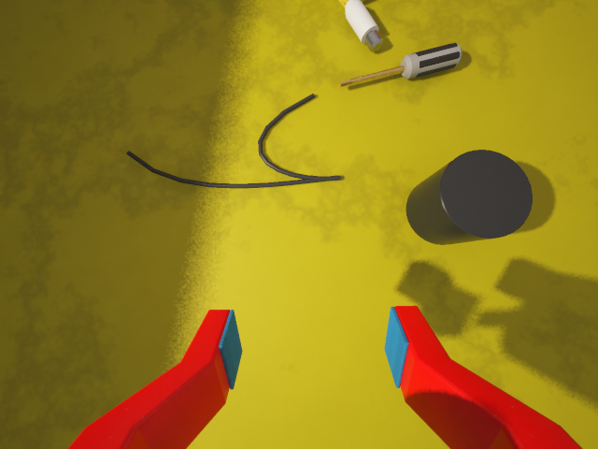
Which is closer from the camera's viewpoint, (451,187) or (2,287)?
(451,187)

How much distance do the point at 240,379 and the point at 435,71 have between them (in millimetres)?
313

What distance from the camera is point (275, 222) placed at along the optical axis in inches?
9.14

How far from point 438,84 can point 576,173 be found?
0.465ft

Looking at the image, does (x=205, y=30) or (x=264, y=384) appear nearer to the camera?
(x=264, y=384)

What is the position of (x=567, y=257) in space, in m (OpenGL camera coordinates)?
(0.224, -0.028, -0.222)

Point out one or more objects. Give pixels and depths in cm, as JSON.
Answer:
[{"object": "cylinder", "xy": [471, 199], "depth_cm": 17.1}, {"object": "plug", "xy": [363, 24], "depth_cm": 24.0}, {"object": "screwdriver", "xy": [419, 64], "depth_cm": 23.1}]

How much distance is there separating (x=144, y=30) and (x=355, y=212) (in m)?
0.273

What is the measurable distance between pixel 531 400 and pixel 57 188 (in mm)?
434

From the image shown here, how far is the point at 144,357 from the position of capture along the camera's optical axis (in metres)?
0.218

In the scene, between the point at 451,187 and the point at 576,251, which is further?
the point at 576,251

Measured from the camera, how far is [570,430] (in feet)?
0.667

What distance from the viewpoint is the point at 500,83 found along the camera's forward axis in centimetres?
24.6

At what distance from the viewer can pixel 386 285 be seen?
0.729 feet

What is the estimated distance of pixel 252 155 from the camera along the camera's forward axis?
0.242 meters

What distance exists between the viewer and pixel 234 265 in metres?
0.227

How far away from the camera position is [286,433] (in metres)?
0.207

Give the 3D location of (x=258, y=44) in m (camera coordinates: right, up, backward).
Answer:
(-0.039, 0.174, -0.258)
